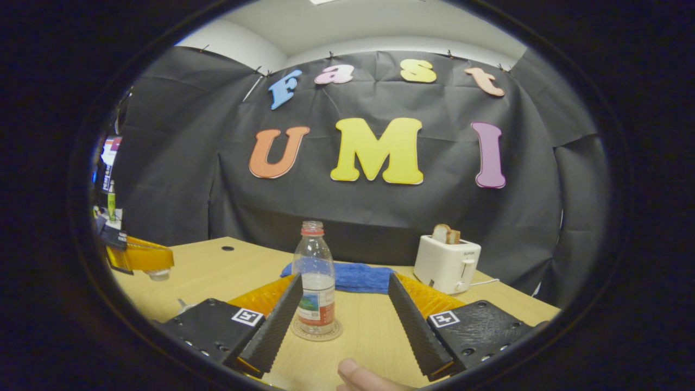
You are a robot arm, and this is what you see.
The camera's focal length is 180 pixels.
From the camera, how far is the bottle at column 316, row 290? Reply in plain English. 7.9 inches from the camera.
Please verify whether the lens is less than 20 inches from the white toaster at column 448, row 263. yes
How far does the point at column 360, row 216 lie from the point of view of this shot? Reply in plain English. 25.2 inches.
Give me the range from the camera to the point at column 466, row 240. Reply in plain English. It's about 20.7 inches away.
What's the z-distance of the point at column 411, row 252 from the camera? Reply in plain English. 23.7 inches, roughly.
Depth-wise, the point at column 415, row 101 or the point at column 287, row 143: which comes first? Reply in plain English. The point at column 415, row 101 is closest.
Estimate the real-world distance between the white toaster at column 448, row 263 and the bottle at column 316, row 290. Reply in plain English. Roughly 12.9 inches.
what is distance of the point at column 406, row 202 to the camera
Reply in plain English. Roughly 23.5 inches.
